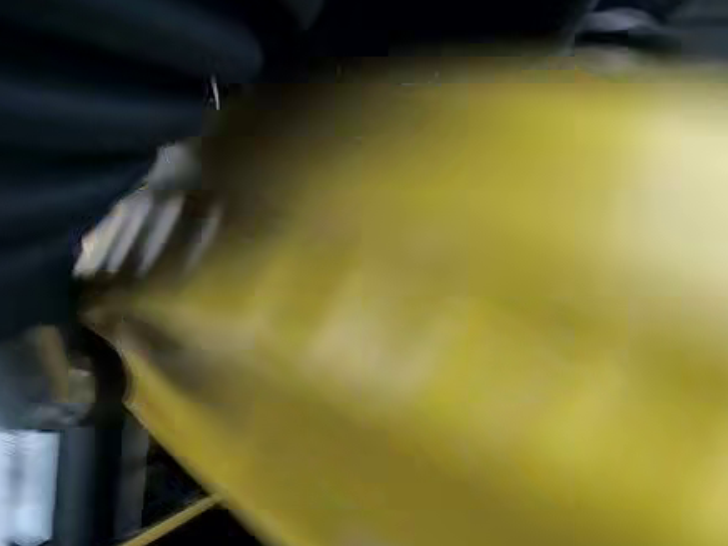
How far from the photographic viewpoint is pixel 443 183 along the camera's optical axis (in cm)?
7.6

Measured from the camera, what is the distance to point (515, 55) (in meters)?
0.077

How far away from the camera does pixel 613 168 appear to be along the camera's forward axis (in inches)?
2.67

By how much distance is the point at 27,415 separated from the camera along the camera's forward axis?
83mm

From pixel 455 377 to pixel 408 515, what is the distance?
2.5 cm

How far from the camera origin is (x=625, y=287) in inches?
2.55

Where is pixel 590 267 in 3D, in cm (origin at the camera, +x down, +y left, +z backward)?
(-0.1, -2.8, -6.6)

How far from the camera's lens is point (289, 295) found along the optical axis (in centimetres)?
8.2

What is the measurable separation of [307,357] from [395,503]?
0.026 metres

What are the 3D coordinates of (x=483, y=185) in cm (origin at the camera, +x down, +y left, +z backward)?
(-1.2, -1.6, -7.3)

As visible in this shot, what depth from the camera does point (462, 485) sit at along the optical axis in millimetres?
70

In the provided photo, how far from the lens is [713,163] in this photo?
0.064 m

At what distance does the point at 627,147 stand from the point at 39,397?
0.302ft

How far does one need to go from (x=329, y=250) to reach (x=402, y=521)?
43mm

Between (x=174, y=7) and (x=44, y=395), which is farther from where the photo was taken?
(x=44, y=395)

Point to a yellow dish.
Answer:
[543,353]
